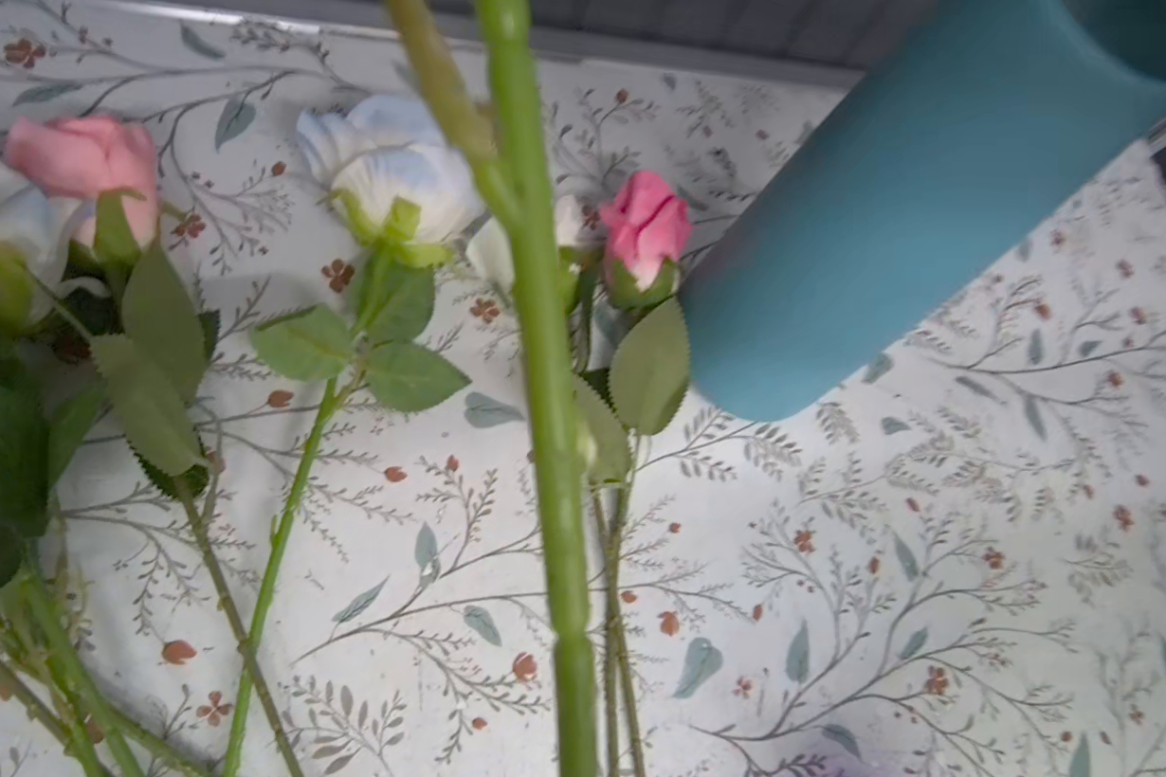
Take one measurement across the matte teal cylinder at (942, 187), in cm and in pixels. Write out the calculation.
True span: about 7.9 cm
Edge pixels: (849, 94), (1005, 250)
Span in the image = sqrt((1005 - 849)^2 + (250 - 94)^2) = 221 px
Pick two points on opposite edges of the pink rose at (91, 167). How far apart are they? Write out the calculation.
True span: about 3.5 cm
Edge pixels: (75, 196), (118, 120)
Span in the image = sqrt((118 - 75)^2 + (196 - 120)^2) = 87 px
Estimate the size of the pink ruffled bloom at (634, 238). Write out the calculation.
True span: about 4.7 cm
Edge pixels: (610, 263), (678, 195)
Span in the image = sqrt((678 - 610)^2 + (263 - 195)^2) = 96 px
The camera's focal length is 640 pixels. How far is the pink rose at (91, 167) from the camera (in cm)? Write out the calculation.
Depth = focal length * true span / span in the image = 640 * 3.5 / 87 = 25.7 cm
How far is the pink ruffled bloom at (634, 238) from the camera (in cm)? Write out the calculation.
Depth = focal length * true span / span in the image = 640 * 4.7 / 96 = 31.3 cm
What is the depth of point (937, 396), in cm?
42.2
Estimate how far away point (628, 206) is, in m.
0.331
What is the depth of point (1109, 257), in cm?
52.1
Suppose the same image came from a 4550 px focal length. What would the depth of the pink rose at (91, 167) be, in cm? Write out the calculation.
Depth = focal length * true span / span in the image = 4550 * 3.5 / 87 = 183.0 cm
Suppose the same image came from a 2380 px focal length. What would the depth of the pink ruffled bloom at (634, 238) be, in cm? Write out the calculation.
Depth = focal length * true span / span in the image = 2380 * 4.7 / 96 = 116.5 cm
